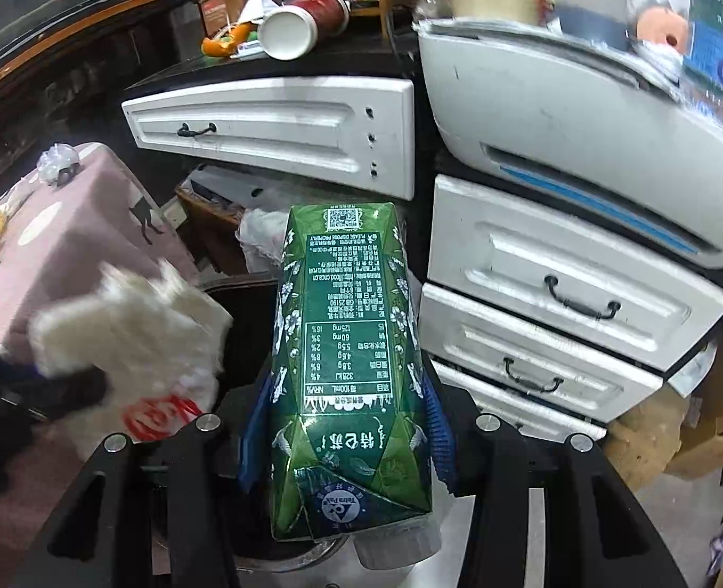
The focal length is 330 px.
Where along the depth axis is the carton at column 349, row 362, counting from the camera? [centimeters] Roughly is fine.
9 cm.

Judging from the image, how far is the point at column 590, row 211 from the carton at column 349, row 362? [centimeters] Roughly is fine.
32 cm.

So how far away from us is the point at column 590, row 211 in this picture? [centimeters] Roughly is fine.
27 cm.

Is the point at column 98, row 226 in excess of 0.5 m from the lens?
No.

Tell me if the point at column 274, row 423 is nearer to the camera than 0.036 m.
No.

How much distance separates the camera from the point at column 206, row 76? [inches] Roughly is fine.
16 in.

